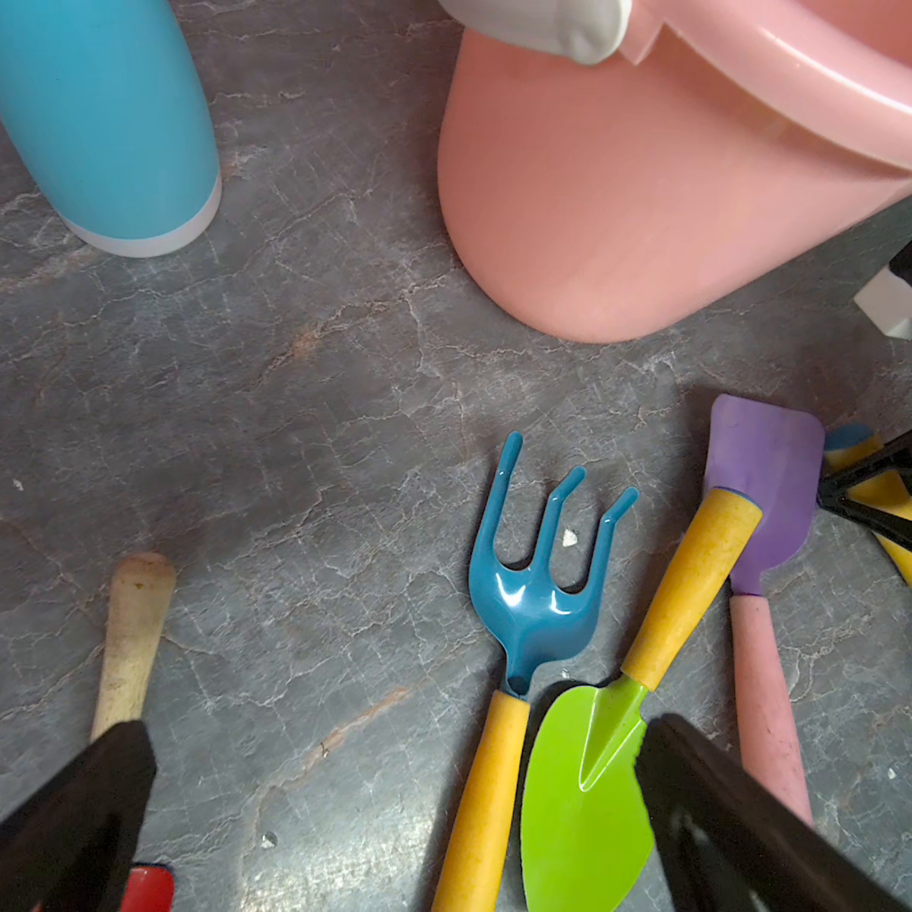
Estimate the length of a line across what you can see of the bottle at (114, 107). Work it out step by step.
Physical span ≈ 7.5 cm
Endpoints: (14, 144), (197, 77)
Apparent span = √((197 - 14)² + (144 - 77)²) = 195 px
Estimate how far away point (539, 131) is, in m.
0.174
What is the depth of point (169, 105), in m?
0.202
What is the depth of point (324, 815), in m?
0.226
